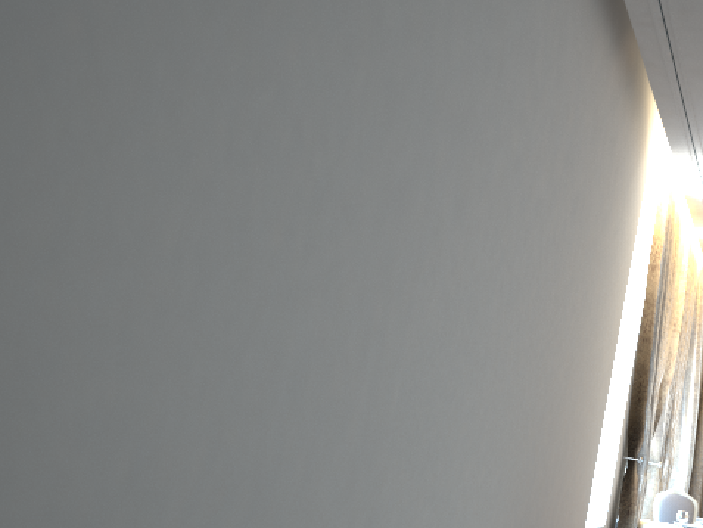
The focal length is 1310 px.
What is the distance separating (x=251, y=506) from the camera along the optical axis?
4004mm

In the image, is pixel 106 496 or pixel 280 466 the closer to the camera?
pixel 106 496

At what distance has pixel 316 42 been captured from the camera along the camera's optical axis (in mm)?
3956

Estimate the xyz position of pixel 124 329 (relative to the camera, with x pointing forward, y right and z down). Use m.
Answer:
(3.13, -0.53, 0.15)

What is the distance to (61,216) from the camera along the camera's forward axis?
9.25 ft

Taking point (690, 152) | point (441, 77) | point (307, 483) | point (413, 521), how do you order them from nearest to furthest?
point (307, 483) < point (441, 77) < point (413, 521) < point (690, 152)

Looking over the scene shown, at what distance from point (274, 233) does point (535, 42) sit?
315 cm

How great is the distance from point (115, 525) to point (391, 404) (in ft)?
6.89

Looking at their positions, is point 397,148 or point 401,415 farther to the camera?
point 401,415

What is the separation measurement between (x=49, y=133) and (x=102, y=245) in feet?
1.11

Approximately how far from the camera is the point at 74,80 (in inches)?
110

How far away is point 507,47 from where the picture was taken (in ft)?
20.0

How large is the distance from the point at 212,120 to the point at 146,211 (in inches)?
14.6

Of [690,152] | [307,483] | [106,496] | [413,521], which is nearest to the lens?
[106,496]

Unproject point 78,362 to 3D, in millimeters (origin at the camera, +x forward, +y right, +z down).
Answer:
(2966, -596, 218)

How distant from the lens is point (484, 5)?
18.4ft

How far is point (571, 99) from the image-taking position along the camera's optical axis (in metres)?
7.68

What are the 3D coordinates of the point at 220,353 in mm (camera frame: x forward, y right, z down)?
(3642, -356, 245)

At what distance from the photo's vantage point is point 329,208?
4254 millimetres

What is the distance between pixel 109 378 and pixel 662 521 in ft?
39.1

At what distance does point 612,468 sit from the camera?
12.4 metres

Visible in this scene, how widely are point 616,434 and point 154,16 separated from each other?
1006cm
